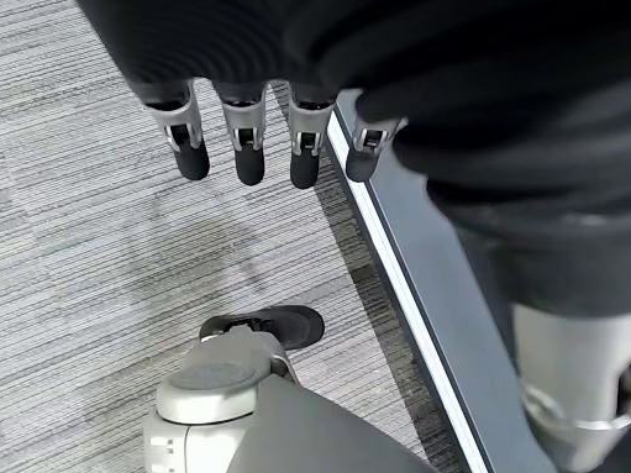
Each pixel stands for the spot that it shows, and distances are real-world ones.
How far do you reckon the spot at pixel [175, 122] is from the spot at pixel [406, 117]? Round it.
10 cm

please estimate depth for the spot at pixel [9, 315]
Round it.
55 cm

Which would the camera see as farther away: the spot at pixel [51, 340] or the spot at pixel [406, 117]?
the spot at pixel [51, 340]

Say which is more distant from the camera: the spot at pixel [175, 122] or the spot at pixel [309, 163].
the spot at pixel [309, 163]

